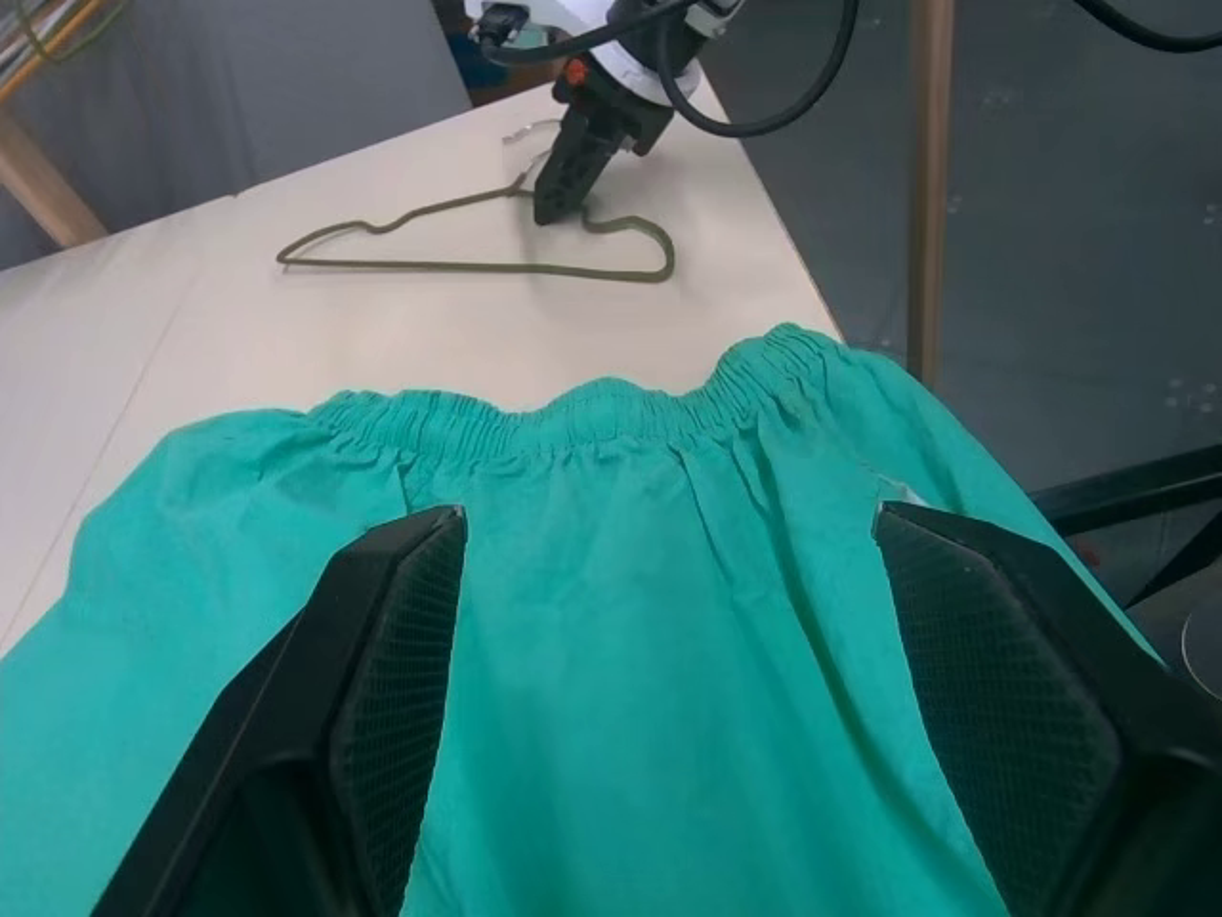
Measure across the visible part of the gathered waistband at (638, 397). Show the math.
Physical span ≈ 18.2 cm
Endpoints: (358, 440), (824, 369)
Span in pixels = √((824 − 358)² + (440 − 369)²) = 471 px
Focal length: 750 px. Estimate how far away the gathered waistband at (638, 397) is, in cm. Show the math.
Distance from the camera = focal length × physical span ÷ span in pixels = 750 × 18.2 ÷ 471 = 29.0 cm
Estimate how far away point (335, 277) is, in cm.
46.5
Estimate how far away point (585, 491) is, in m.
0.266
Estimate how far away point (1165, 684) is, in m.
0.061
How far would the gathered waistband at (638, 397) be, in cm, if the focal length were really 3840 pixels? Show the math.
Distance from the camera = focal length × physical span ÷ span in pixels = 3840 × 18.2 ÷ 471 = 148.4 cm
